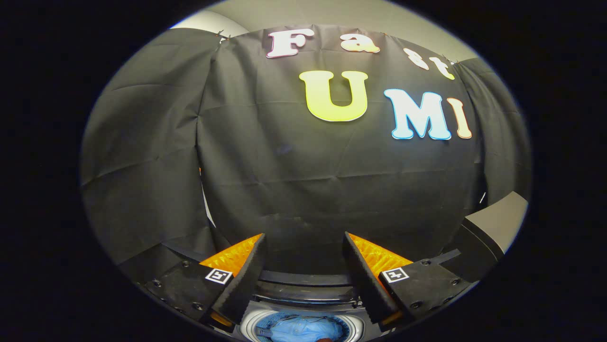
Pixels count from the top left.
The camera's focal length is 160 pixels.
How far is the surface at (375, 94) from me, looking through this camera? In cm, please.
59

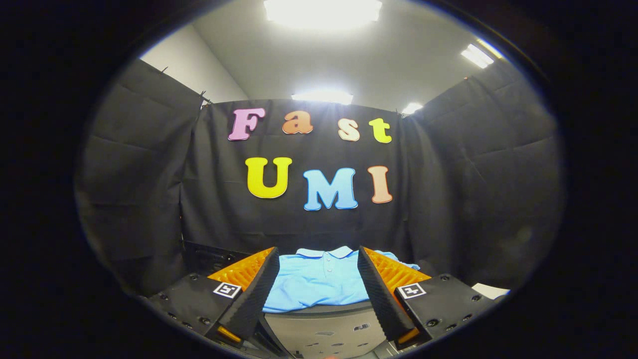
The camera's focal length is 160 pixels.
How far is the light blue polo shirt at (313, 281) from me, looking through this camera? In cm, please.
31

